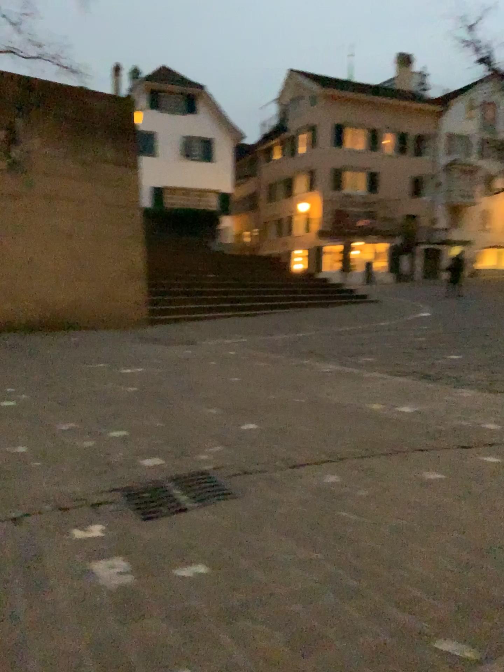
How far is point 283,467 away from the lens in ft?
9.27

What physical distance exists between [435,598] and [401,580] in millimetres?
124

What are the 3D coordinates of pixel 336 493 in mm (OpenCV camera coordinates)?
(370, 717, 2436)

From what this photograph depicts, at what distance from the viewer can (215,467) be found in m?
2.86

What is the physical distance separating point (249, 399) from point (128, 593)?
8.56ft

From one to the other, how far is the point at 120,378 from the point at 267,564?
3.16 meters

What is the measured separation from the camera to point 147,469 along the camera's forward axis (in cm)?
282

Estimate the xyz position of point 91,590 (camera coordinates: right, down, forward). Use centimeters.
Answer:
(-47, 77, 164)

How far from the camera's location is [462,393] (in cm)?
441

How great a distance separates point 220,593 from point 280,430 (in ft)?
6.18

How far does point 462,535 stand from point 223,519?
2.90 ft

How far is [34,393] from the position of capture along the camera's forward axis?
4.16 m

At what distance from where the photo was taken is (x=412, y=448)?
3.06m

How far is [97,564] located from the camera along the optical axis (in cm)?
181

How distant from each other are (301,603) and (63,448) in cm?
192

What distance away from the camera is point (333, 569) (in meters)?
1.74

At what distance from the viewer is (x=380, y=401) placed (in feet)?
13.6

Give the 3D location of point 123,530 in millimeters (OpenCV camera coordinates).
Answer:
(-483, 763, 2119)
